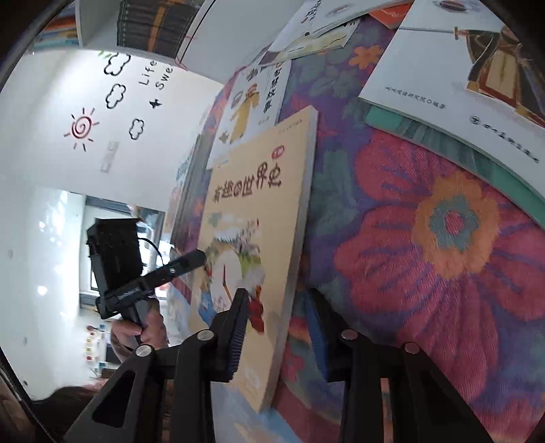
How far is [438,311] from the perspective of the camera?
60 millimetres

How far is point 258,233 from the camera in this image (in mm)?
149

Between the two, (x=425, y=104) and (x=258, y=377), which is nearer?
(x=425, y=104)

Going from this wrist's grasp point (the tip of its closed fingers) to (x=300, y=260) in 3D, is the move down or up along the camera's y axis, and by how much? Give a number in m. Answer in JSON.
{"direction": "up", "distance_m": 0.025}

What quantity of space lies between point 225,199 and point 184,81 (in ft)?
6.255

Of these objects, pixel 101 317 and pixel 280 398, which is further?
pixel 101 317

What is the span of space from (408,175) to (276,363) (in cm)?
13.1

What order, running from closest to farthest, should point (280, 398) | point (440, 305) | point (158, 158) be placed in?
1. point (440, 305)
2. point (280, 398)
3. point (158, 158)

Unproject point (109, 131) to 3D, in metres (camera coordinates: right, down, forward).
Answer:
(-1.292, -0.864, 1.085)

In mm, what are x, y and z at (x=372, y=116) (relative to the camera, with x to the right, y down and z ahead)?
(56, -71, 95)

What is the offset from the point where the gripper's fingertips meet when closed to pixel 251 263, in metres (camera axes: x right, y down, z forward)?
(-0.018, -0.021, 0.020)

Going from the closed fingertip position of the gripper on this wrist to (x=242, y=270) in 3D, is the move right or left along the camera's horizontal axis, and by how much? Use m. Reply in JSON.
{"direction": "left", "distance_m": 0.026}

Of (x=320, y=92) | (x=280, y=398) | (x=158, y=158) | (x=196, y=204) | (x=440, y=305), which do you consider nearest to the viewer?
(x=440, y=305)

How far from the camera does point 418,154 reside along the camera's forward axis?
0.245 feet

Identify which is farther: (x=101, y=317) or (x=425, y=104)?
(x=101, y=317)

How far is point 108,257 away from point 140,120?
1666mm

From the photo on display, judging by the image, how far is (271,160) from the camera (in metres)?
0.154

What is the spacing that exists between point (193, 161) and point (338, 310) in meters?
0.370

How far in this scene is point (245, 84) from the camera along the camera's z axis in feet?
0.903

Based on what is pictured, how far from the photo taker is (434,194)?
0.068 m

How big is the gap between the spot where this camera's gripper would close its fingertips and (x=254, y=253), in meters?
0.038

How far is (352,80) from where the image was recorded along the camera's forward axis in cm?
11.2

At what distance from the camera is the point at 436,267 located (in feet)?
0.212

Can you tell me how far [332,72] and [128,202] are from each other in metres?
1.713

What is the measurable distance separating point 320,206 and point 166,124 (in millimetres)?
1792

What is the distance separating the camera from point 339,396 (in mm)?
84

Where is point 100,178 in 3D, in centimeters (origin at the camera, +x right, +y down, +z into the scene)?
(-133.6, -48.6, 114.2)
